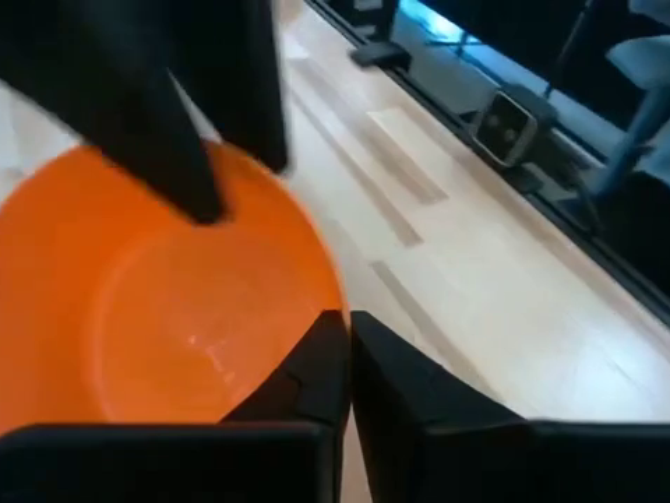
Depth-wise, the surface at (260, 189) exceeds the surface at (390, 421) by 49 millimetres.
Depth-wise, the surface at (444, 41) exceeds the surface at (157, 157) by 2358 millimetres.
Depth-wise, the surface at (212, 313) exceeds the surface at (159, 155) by 45 millimetres.
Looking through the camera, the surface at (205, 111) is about 123 millimetres away.
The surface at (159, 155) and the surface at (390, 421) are 70 millimetres apart.
